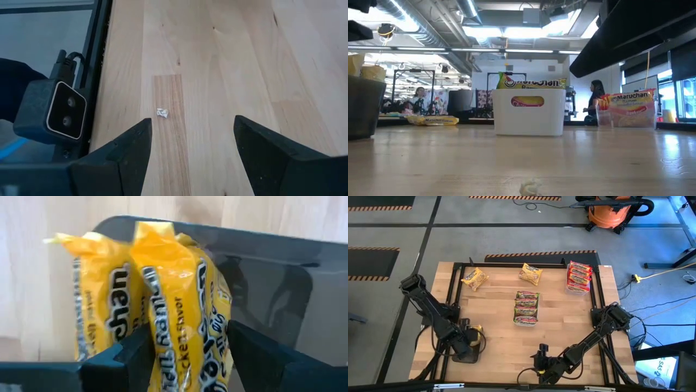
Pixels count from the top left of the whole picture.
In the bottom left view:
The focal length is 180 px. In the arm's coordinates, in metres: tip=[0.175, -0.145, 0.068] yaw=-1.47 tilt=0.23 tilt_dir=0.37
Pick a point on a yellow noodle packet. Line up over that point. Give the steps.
Yellow noodle packet: at (179, 305)
Going straight down, the gripper lands at: (191, 326)
Error right in the picture ≈ -0.006 m
Error up in the picture ≈ 0.019 m
Picture right, in the arm's axes = (cos(yaw), sin(yaw)) = (cos(-1.47), sin(-1.47)) = (0.101, -0.995)
Picture up, in the arm's axes = (-sin(yaw), cos(yaw)) = (0.995, 0.101)
Move = error right × picture right + error up × picture up = -0.006 × (0.101, -0.995) + 0.019 × (0.995, 0.101) = (0.018, 0.008) m
Goal = tip + move = (0.175, -0.145) + (0.018, 0.008) = (0.193, -0.137) m
Distance to move = √(0.018² + 0.008²) = 0.01970 m
Lined up to begin with (within 0.02 m)? 0.01970 < 0.02, so yes
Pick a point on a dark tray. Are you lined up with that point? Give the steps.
Dark tray: at (272, 267)
Going straight down, the gripper lands at: (191, 326)
Error right in the picture ≈ 0.081 m
Error up in the picture ≈ 0.038 m
Picture right, in the arm's axes = (cos(yaw), sin(yaw)) = (cos(-1.47), sin(-1.47)) = (0.101, -0.995)
Picture up, in the arm's axes = (-sin(yaw), cos(yaw)) = (0.995, 0.101)
Move = error right × picture right + error up × picture up = 0.081 × (0.101, -0.995) + 0.038 × (0.995, 0.101) = (0.046, -0.077) m
Goal = tip + move = (0.175, -0.145) + (0.046, -0.077) = (0.221, -0.222) m
Distance to move = √(0.046² + (-0.077)²) = 0.090 m
Lined up (within 0.02 m)? 0.090 ≥ 0.02, so no
